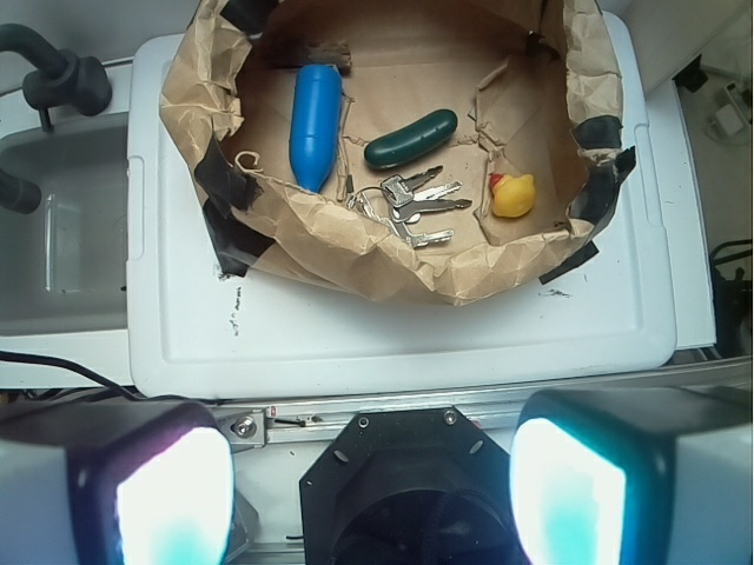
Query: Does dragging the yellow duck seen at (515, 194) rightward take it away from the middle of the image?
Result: yes
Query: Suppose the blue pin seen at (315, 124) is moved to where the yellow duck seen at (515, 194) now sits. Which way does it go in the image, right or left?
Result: right
